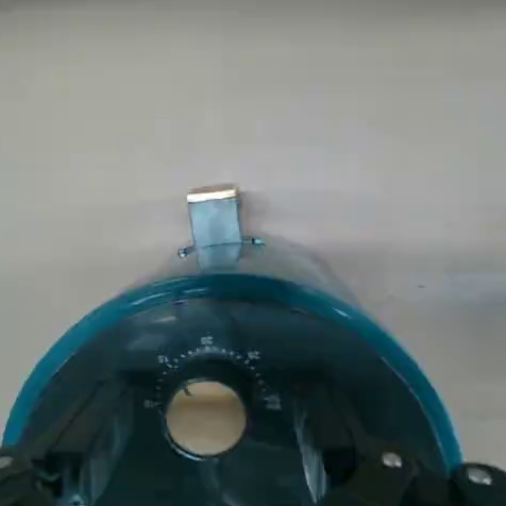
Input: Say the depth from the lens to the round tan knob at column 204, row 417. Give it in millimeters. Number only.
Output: 153
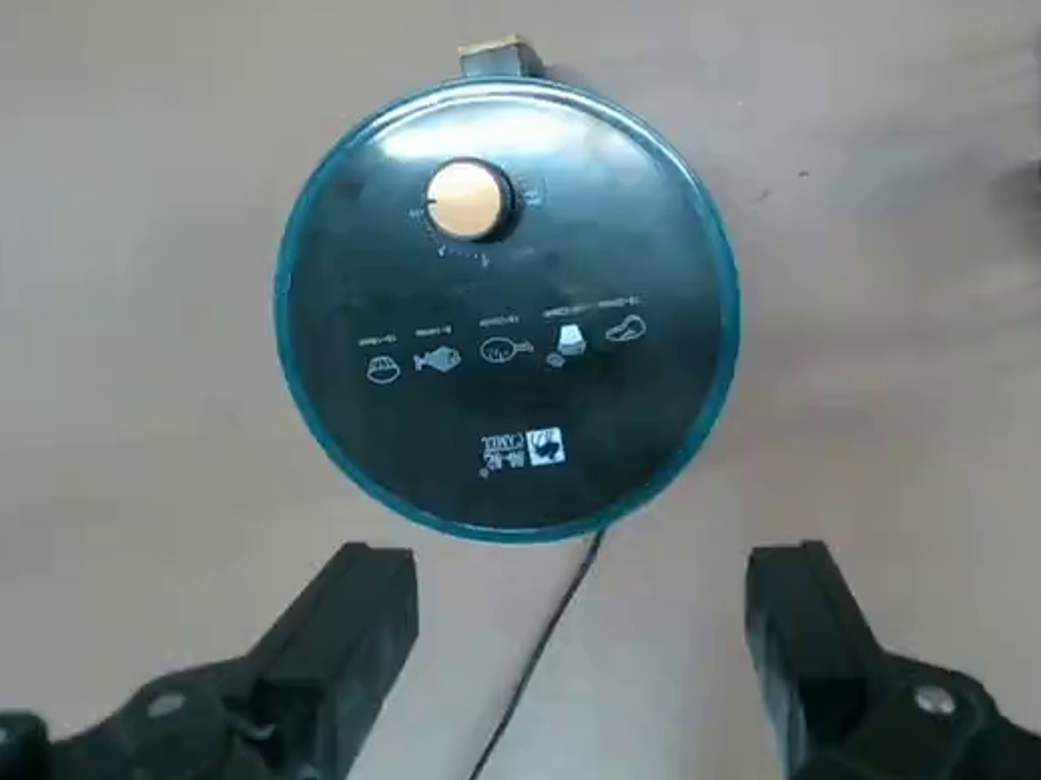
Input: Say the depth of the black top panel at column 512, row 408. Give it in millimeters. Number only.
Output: 347
